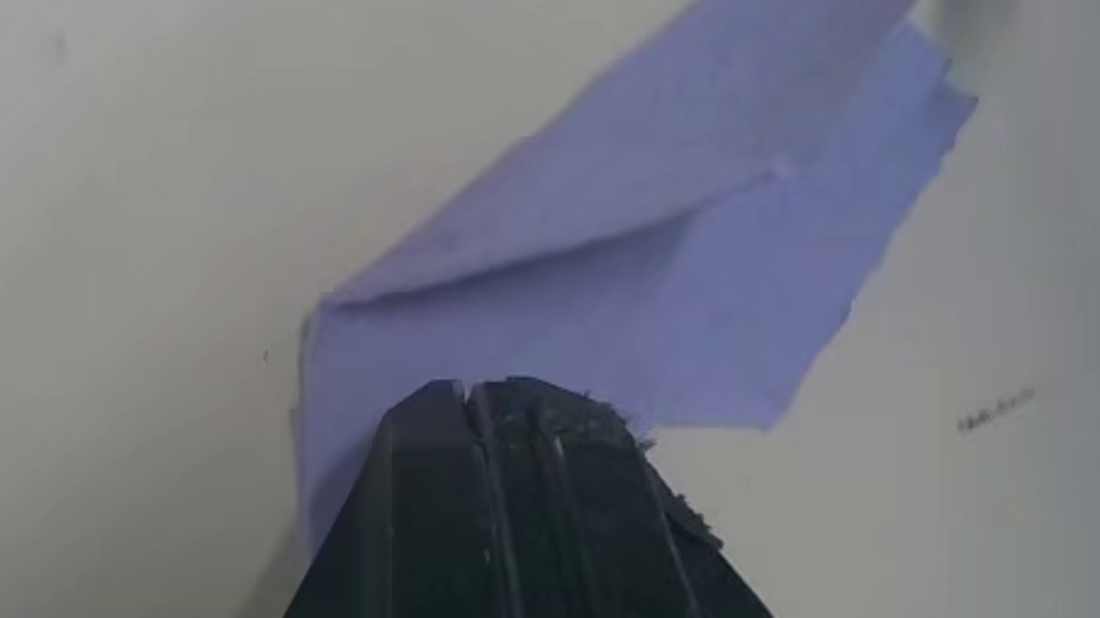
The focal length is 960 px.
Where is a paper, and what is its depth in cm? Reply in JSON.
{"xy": [663, 256], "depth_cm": 11.6}
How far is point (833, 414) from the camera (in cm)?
11.8
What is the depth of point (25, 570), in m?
0.094
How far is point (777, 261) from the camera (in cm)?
12.0
